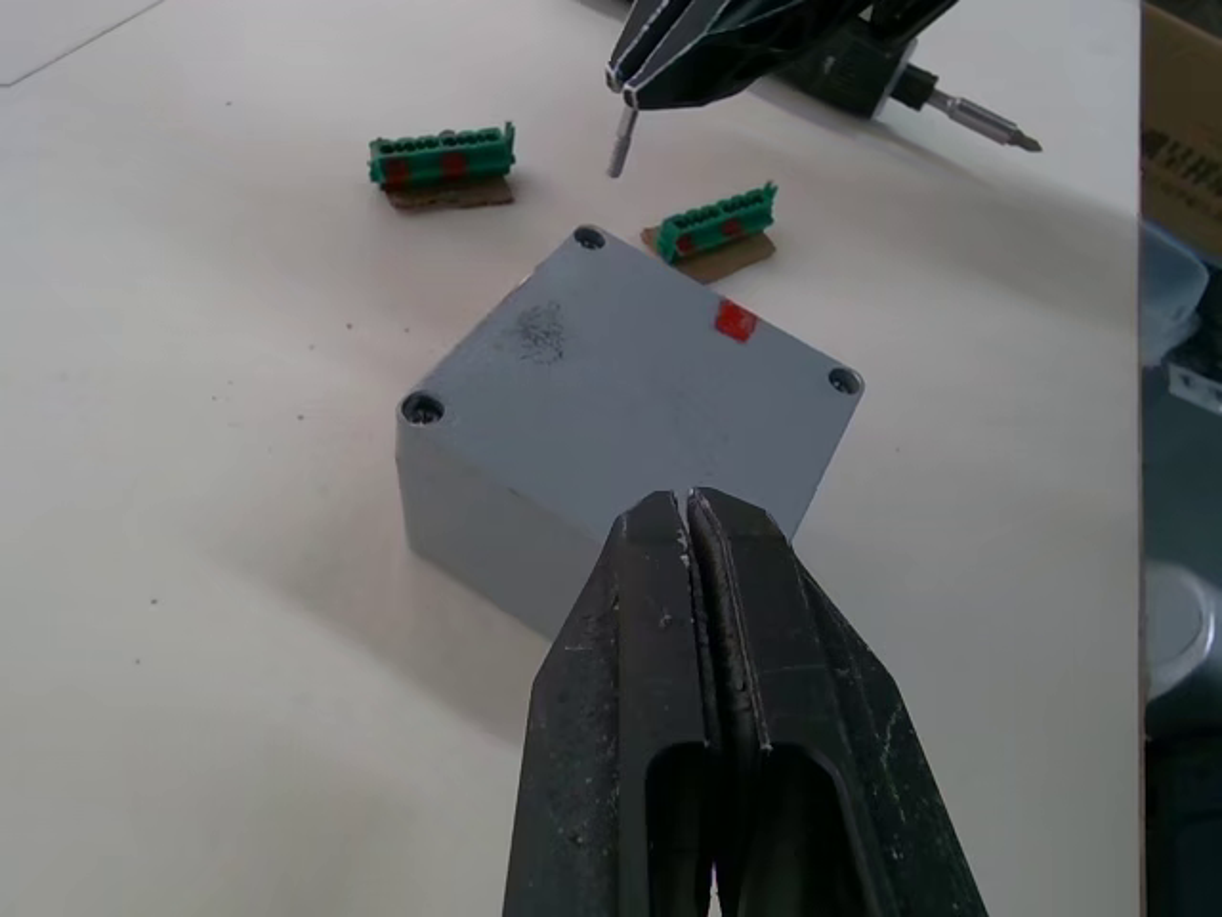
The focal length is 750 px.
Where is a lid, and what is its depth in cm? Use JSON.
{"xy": [642, 383], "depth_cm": 15.3}
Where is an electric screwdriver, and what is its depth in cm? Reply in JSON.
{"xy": [972, 119], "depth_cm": 32.3}
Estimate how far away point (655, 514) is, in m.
0.08
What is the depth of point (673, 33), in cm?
14.8
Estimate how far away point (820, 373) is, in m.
0.17
